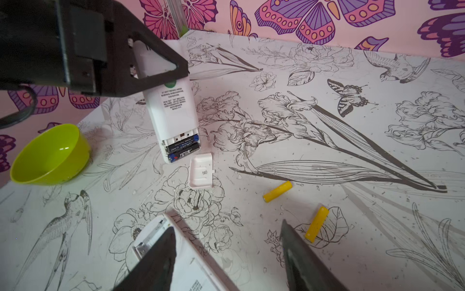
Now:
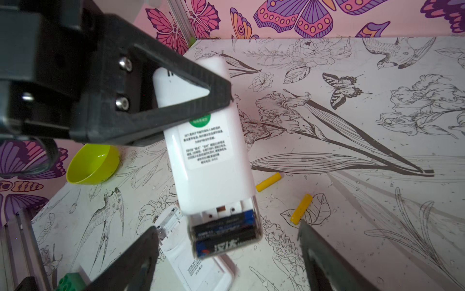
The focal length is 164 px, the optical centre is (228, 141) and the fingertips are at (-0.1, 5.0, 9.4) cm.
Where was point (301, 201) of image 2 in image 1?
[315, 215]
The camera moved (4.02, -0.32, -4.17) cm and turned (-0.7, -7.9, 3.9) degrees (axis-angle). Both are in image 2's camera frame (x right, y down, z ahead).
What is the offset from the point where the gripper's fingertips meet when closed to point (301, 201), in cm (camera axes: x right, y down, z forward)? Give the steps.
In image 1: (315, 215)
Lens distortion: small
With the camera's turn undone = (315, 215) rotated by (0.7, 7.9, -3.9) degrees = (351, 212)
Shift in x = 351 − 301 = 50 px
Pixels from centre = 351 − 228 = 123 px
Depth = (focal length × move right − pixels from centre × move ahead) / shift = (164 × 4.02 − 123 × (-4.17)) / 50 = (659.28 − (-512.91)) / 50 = 1172.19 / 50 = 23.4 cm
Right of the camera ≈ 10.4 cm
Down from the camera ≈ 8.0 cm
Offset = (right, down, depth) − fingertips = (10.4, 8.0, 23.4) − (-0.1, 5.0, 9.4) = (10.5, 3.0, 14.0) cm
Is that point where the fingertips would close? no
